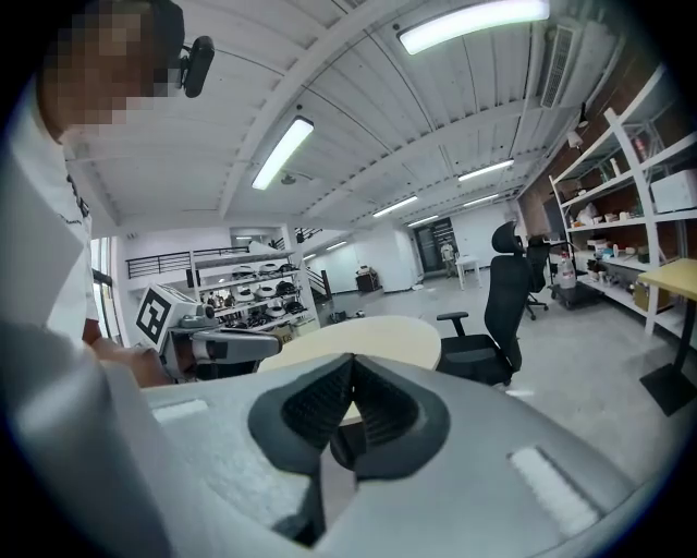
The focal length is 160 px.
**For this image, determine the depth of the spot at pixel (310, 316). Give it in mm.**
The spot at pixel (310, 316) sits about 3196 mm away.

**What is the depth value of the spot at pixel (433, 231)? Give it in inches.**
192.4 in or so.

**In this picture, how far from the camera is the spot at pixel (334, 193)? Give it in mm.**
Estimated at 3043 mm.

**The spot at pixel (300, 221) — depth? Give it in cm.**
About 367.1 cm.

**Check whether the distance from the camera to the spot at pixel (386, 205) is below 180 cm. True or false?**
false

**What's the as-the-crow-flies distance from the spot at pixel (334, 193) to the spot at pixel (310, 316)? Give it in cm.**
Approximately 249.9 cm.

